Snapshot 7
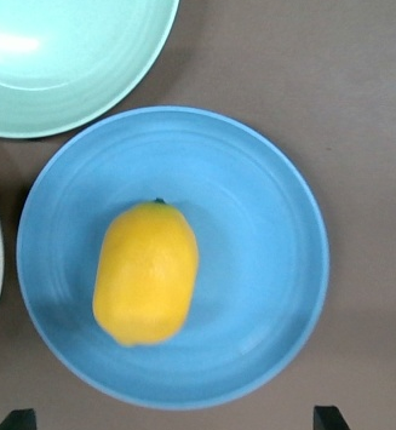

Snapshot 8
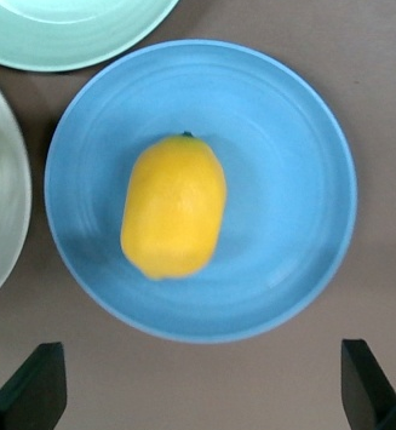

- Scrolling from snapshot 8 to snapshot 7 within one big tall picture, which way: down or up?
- Up
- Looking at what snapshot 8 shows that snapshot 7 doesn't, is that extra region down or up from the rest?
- Down
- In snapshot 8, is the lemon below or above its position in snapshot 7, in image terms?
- Above
